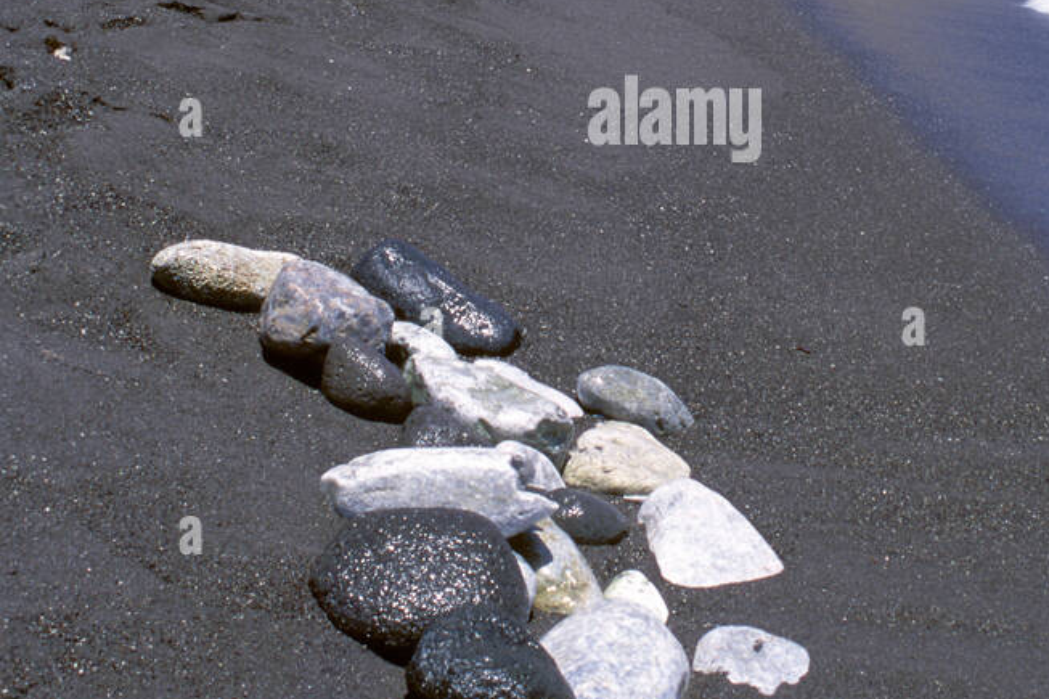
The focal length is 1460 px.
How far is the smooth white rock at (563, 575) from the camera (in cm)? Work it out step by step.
Edges: (532, 529), (574, 613)
Physical size ≈ 20.6 cm
Size in pixels = √((574 − 532)² + (613 − 529)²) = 94 px
Depth = focal length × physical size ÷ size in pixels = 1460 × 20.6 ÷ 94 = 320.0 cm
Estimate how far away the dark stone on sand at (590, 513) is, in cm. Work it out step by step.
Edges: (554, 512), (630, 523)
Physical size ≈ 18.2 cm
Size in pixels = √((630 − 554)² + (523 − 512)²) = 77 px
Depth = focal length × physical size ÷ size in pixels = 1460 × 18.2 ÷ 77 = 345.1 cm
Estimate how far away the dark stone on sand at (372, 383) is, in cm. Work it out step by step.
Edges: (323, 359), (413, 404)
Physical size ≈ 25.9 cm
Size in pixels = √((413 − 323)² + (404 − 359)²) = 101 px
Depth = focal length × physical size ÷ size in pixels = 1460 × 25.9 ÷ 101 = 374.4 cm
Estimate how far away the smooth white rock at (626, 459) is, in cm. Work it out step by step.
Edges: (568, 452), (689, 477)
Physical size ≈ 31.3 cm
Size in pixels = √((689 − 568)² + (477 − 452)²) = 124 px
Depth = focal length × physical size ÷ size in pixels = 1460 × 31.3 ÷ 124 = 368.5 cm
